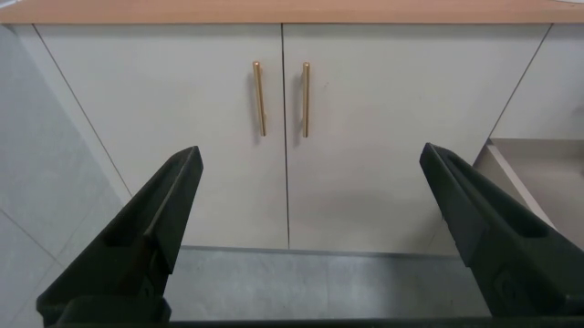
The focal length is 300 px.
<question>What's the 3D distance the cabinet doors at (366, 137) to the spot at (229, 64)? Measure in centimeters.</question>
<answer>25.1 cm</answer>
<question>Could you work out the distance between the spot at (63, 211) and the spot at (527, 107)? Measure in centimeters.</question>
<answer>79.1 cm</answer>
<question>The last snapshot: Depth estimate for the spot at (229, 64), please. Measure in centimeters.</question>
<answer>43.2 cm</answer>
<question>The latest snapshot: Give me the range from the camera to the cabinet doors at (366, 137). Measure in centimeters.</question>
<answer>51.0 cm</answer>
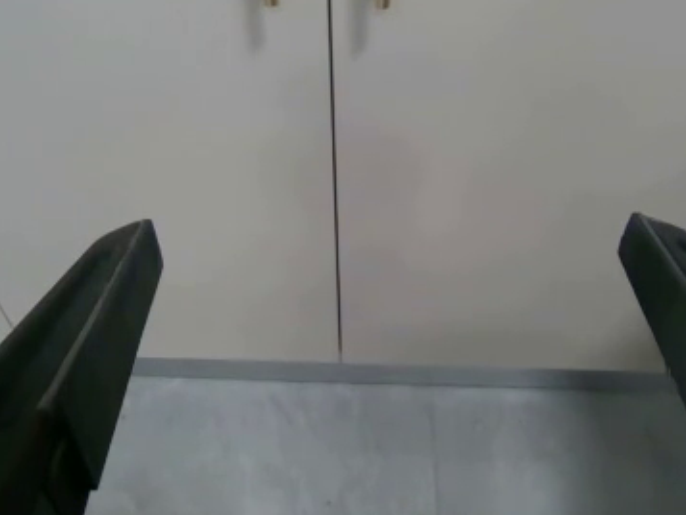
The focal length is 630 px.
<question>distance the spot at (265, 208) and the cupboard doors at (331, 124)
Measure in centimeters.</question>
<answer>9.5 cm</answer>
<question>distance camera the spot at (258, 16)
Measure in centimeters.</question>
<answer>41.7 cm</answer>
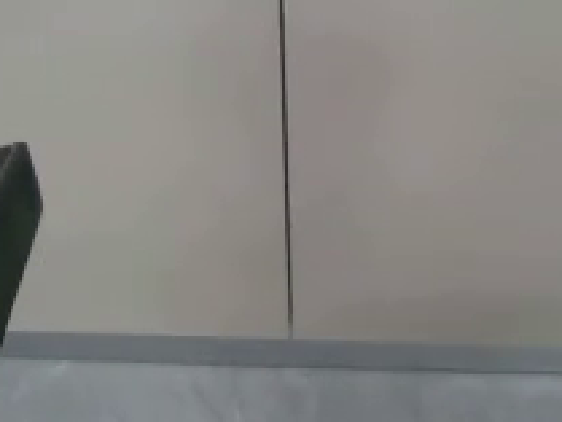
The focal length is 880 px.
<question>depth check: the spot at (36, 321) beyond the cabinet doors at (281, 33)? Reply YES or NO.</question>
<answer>YES</answer>
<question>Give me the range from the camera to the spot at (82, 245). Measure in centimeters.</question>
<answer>60.9 cm</answer>
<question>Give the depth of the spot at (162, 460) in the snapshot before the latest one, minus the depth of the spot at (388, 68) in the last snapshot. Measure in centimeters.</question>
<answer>23.5 cm</answer>
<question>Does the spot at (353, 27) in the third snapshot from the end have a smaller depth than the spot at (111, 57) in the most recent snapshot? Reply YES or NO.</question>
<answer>YES</answer>
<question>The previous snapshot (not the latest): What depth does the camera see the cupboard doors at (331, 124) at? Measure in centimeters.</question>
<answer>46.6 cm</answer>
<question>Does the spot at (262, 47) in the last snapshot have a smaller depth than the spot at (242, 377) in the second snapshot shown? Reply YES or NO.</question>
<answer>YES</answer>
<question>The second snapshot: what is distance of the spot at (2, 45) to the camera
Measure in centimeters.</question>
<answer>44.1 cm</answer>
